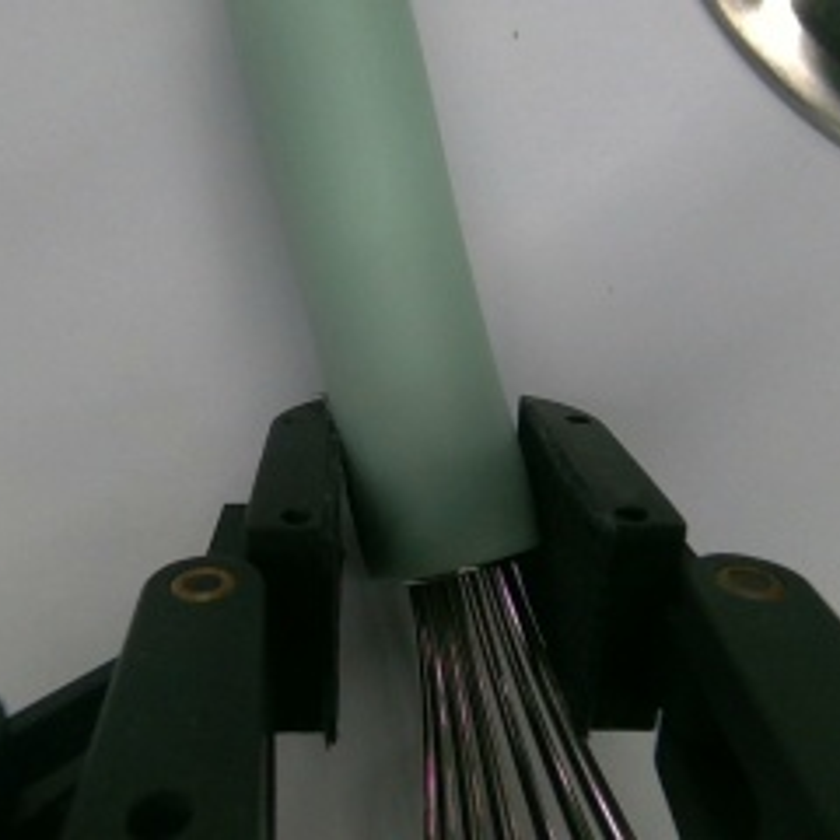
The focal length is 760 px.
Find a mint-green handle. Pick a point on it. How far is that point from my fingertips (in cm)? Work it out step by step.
Where the fingertips would meet: pixel (415, 471), depth ≈ 11.4 cm
Mint-green handle: pixel (330, 54), depth ≈ 8.3 cm
Ahead = object depth − fingertip depth = 8.3 − 11.4 = -3.1 cm
Right of the fingertips ≈ -1.2 cm
Down from the fingertips ≈ -4.8 cm
Total distance = √(ahead² + right² + down²) = √((-3.1)² + (-1.2)² + (-4.8)²) = 5.8 cm
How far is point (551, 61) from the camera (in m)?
0.124
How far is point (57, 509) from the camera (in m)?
0.112
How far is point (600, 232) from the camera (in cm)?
12.2
